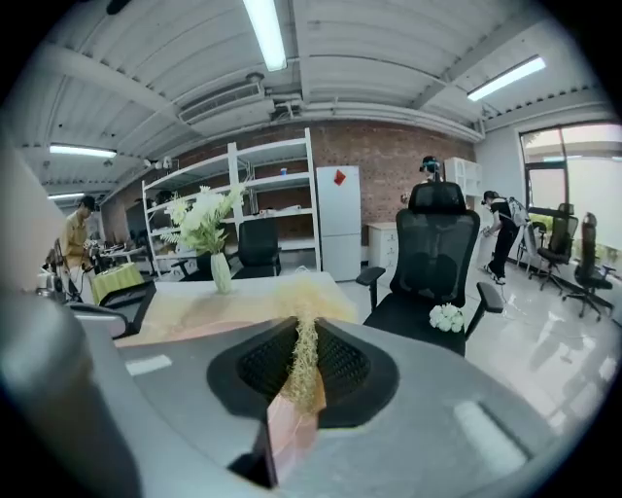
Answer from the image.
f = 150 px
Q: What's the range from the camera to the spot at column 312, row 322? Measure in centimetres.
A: Estimated at 10.1 centimetres.
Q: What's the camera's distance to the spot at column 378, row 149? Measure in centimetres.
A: Maybe 206.3 centimetres.
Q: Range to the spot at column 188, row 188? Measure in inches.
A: I'd say 87.2 inches.
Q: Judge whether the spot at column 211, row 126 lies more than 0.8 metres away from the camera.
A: yes
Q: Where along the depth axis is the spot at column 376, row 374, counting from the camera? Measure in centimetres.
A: The depth is 4.1 centimetres.
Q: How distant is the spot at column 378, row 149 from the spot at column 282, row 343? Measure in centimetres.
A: It comes to 285.6 centimetres.
